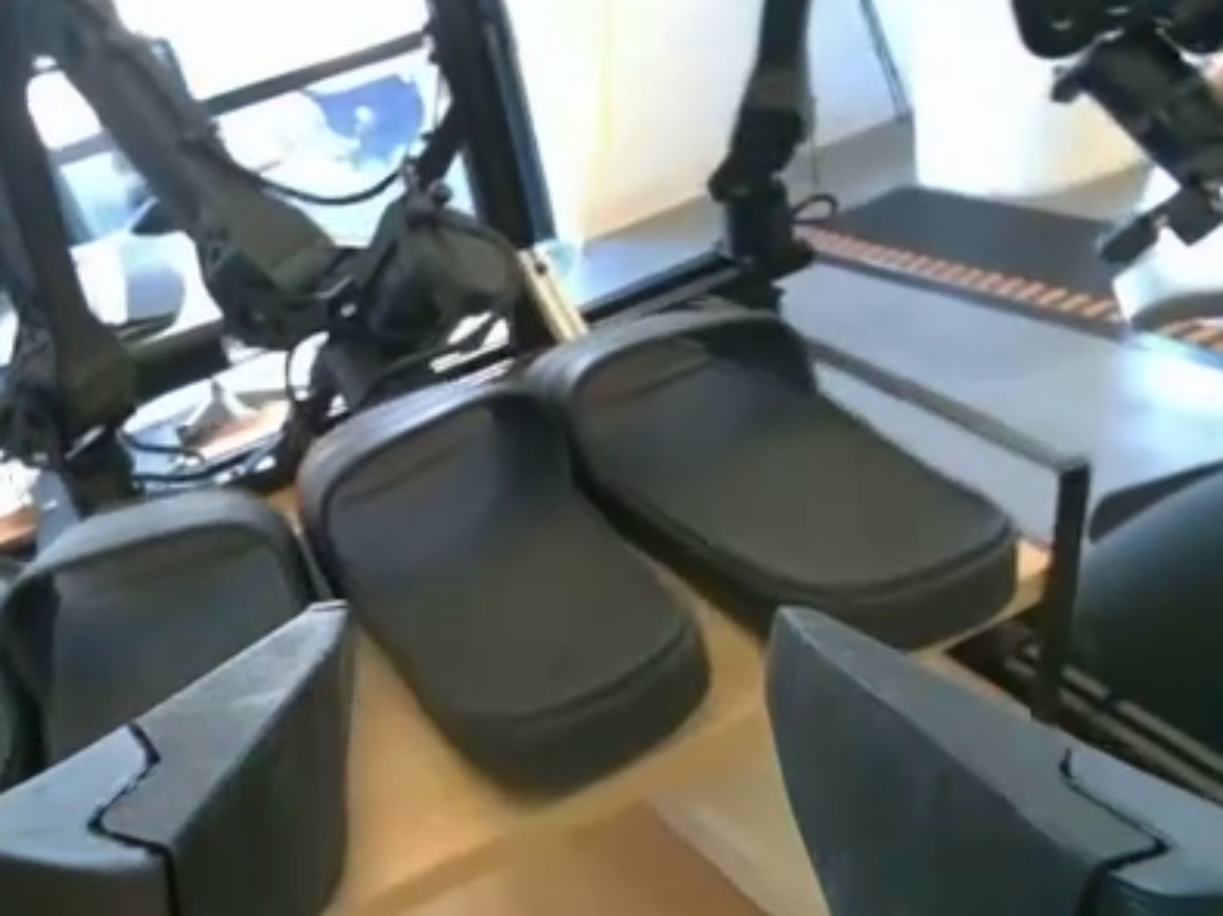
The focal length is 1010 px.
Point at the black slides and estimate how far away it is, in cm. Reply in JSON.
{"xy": [523, 588], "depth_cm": 30.4}
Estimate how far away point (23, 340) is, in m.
0.694
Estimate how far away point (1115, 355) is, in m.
2.216
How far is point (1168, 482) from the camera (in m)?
0.957
